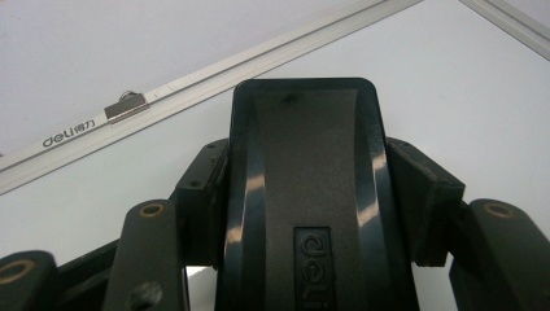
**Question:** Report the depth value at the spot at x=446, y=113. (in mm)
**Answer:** 136 millimetres.

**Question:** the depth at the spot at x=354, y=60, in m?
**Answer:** 0.145 metres.

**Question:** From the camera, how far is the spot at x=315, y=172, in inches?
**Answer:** 3.1 inches.

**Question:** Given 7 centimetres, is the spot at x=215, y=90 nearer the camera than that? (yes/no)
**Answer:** No.

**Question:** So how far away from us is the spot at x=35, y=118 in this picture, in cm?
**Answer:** 14.5 centimetres.

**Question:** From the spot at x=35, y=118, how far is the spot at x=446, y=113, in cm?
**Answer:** 20.8 centimetres.

